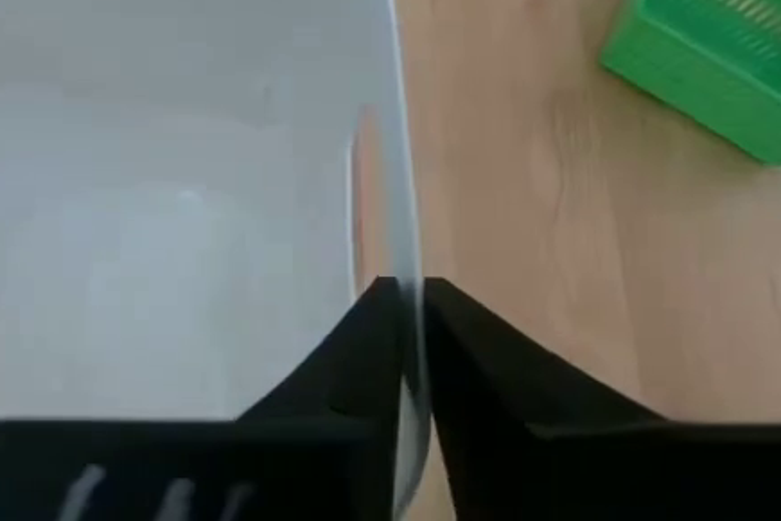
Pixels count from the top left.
Q: offset fingertips→the green basket at 758,36, gripper frame, all three axes
A) right: 24.7cm, then down: 2.4cm, then forward: 28.4cm
B) left: 24.7cm, then down: 2.4cm, then forward: 28.4cm
C) left: 24.7cm, then up: 2.4cm, then forward: 28.4cm
D) right: 24.7cm, then up: 2.4cm, then forward: 28.4cm
A: D
